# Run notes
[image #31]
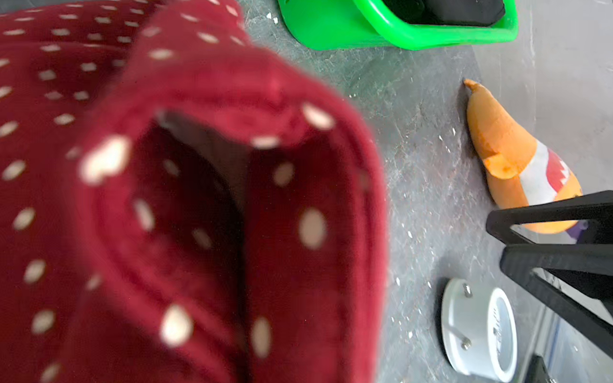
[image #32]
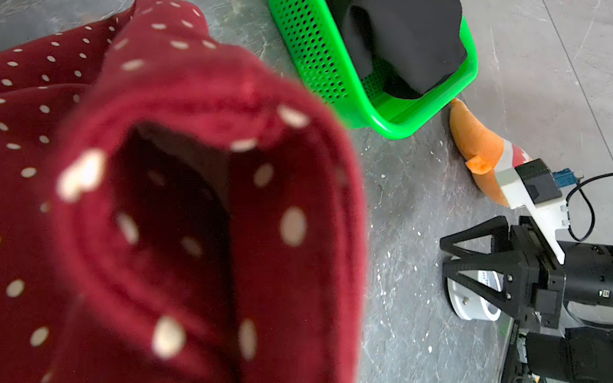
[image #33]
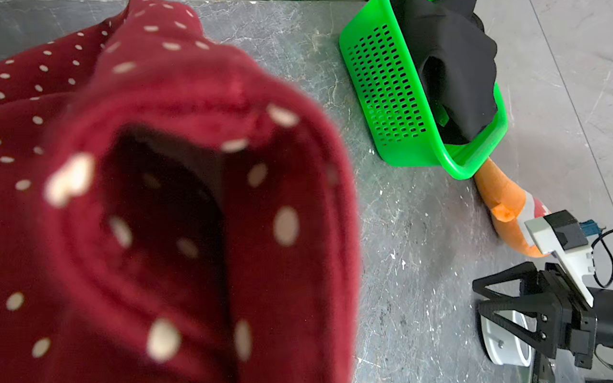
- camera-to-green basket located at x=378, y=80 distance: 15.8 inches.
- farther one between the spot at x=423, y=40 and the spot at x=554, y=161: The spot at x=554, y=161.
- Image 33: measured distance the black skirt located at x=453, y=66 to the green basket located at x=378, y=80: 3.5 inches.
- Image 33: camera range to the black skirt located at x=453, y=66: 15.4 inches.
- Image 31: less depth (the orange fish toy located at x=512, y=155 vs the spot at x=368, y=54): The spot at x=368, y=54.
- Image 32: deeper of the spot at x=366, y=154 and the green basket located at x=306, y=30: The spot at x=366, y=154.
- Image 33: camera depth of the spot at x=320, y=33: 16.1 inches.
